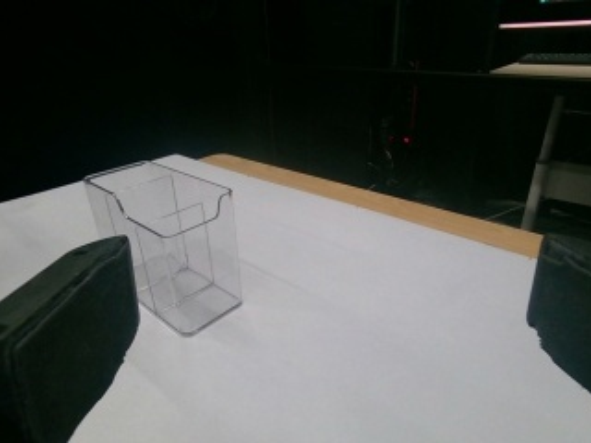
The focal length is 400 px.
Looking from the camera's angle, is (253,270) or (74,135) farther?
(74,135)

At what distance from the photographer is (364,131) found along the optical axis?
1.734 meters

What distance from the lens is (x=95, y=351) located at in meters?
0.069

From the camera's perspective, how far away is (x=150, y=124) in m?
1.257

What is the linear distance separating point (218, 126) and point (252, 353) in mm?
1309

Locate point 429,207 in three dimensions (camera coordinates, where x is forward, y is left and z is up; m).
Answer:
(0.546, -0.182, 0.019)

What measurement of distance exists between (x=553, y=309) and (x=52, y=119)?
1.194 metres

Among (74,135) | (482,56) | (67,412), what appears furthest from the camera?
(482,56)

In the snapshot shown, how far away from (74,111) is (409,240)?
1000 millimetres

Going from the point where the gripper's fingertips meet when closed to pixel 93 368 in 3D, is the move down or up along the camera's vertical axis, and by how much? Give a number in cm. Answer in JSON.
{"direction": "down", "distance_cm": 1.8}

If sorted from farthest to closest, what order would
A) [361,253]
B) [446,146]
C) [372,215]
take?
[446,146] > [372,215] > [361,253]

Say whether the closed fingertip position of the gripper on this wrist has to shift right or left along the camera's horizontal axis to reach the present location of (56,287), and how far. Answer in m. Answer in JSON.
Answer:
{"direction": "left", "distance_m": 0.047}

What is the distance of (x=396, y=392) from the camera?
10.02 inches

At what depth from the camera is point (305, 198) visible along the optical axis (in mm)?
545

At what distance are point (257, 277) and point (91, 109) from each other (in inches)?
37.95

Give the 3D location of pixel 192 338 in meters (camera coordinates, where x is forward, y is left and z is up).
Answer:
(0.303, 0.077, -0.089)

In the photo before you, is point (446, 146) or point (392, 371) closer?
point (392, 371)

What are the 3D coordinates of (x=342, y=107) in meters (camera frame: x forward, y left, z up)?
(1.702, -0.200, 0.482)

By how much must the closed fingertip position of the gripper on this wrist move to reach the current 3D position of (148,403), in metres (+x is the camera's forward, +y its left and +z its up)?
(0.138, 0.101, -0.108)

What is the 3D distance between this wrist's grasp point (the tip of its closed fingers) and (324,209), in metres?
0.399

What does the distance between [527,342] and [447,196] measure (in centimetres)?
162.6

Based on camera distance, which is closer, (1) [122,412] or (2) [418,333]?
(1) [122,412]

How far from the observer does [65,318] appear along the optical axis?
61 millimetres

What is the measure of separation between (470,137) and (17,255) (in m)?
1.627

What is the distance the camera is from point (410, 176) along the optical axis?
2.228m

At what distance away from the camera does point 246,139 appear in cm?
163.7

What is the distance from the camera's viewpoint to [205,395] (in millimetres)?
256
